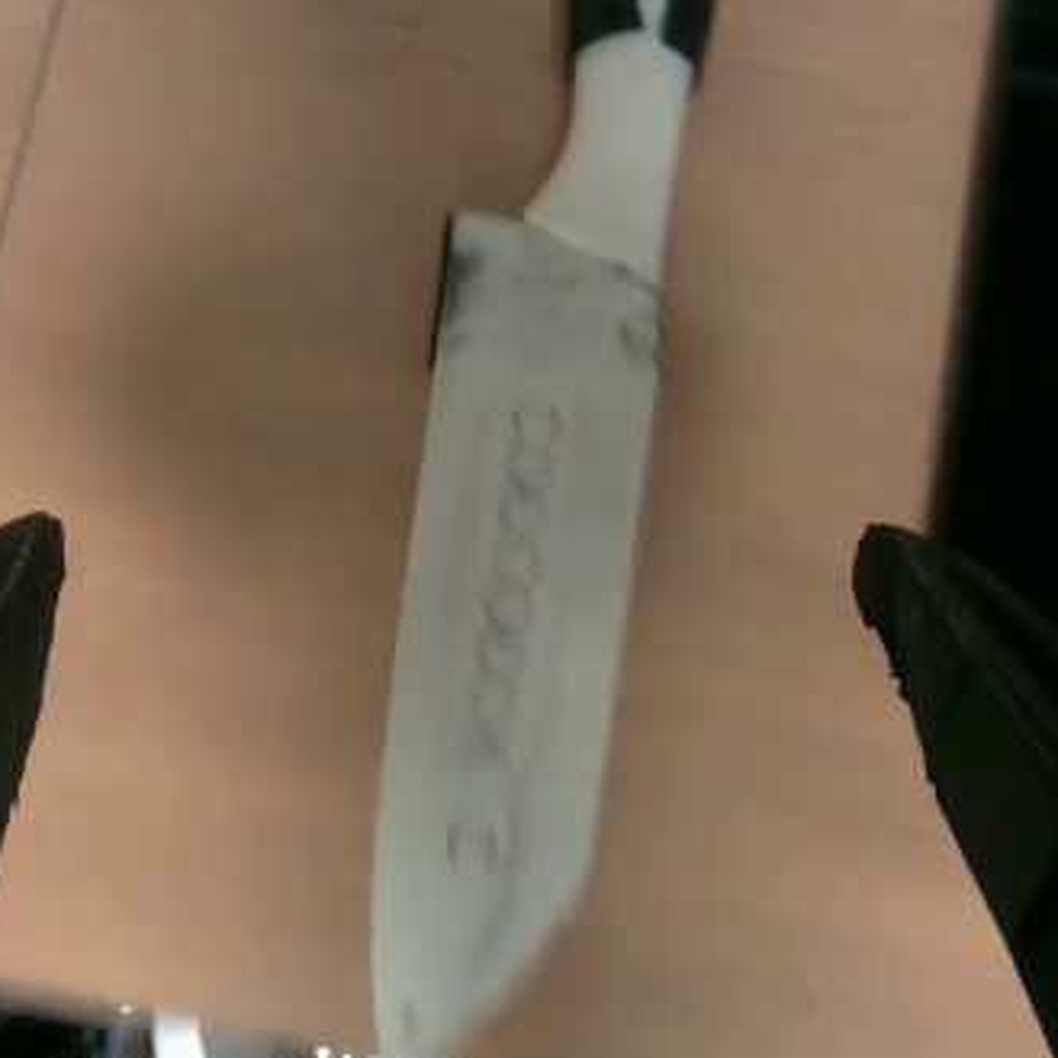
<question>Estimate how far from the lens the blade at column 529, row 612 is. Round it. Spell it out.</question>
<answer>nineteen centimetres</answer>
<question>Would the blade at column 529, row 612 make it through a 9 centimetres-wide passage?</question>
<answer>yep</answer>
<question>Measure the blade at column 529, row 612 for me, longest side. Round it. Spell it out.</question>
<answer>fifteen centimetres</answer>
